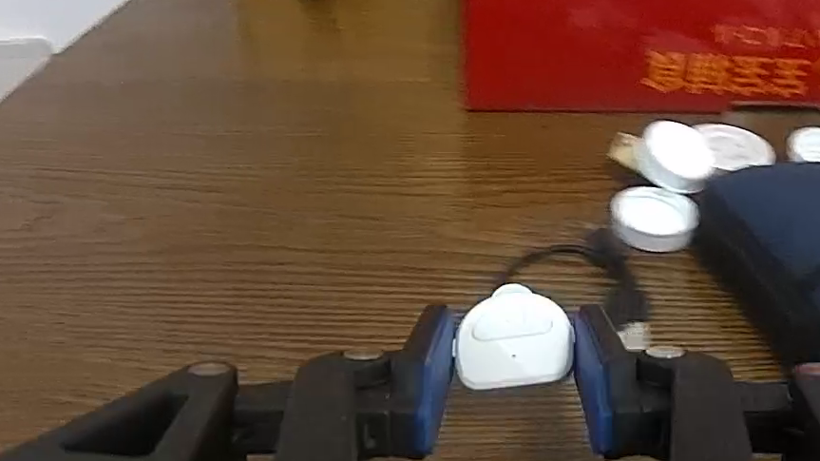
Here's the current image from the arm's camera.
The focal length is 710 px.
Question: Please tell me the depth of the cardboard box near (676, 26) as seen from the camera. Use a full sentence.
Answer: The z-distance from the camera to the cardboard box near (676, 26) is 12.7in.

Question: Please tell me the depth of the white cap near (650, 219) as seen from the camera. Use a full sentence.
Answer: The z-distance from the camera to the white cap near (650, 219) is 10.0in.

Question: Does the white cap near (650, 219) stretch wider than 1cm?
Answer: yep

